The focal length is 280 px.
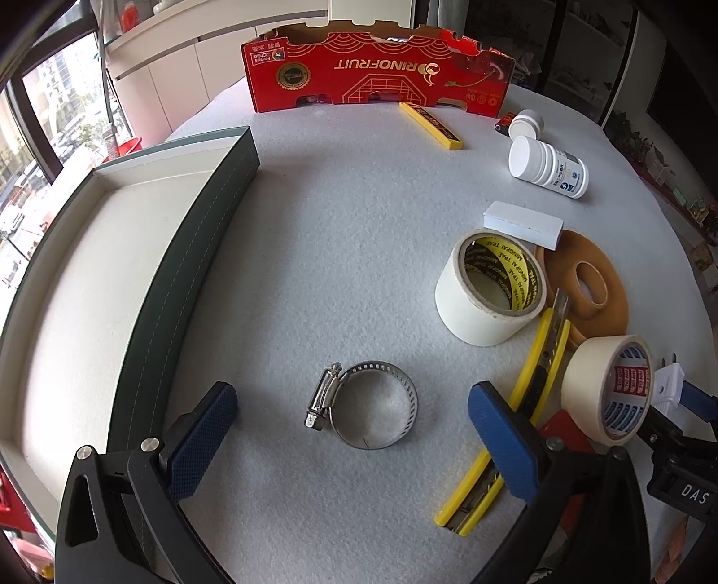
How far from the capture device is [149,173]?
0.579 feet

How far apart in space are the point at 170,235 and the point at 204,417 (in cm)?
12.8

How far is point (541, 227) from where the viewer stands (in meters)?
0.123

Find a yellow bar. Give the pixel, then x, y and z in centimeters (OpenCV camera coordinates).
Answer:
[431, 124], at (7.1, -16.4, 20.1)

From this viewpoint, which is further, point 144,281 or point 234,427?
point 144,281

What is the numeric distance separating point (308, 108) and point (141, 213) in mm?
195

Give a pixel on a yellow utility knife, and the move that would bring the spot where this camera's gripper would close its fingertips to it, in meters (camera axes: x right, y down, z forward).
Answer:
(534,373), offset (0.079, -0.006, -0.033)

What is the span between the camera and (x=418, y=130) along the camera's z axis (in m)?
0.209

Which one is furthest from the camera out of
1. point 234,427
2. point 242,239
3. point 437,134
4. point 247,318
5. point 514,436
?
point 437,134

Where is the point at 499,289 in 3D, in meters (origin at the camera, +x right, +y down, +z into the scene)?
(0.079, -0.009, 0.132)

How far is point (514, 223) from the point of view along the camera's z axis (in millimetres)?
133

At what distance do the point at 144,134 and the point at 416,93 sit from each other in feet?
5.126

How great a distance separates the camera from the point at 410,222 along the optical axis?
15.3cm

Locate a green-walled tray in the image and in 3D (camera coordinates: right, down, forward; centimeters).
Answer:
(134, 269), at (-14.0, -2.4, 13.6)

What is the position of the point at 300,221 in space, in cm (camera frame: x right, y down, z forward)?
(-3.0, -5.0, 15.4)

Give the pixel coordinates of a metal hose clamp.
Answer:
(363, 409)

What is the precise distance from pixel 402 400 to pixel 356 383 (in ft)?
0.068

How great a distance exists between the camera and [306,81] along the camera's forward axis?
0.679 feet

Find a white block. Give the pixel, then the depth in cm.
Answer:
[523, 222], 13.1 cm

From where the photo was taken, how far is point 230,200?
14.8cm

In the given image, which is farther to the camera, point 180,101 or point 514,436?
point 180,101

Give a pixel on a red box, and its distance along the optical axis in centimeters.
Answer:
(376, 72), 20.2 centimeters

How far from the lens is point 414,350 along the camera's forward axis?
119 millimetres
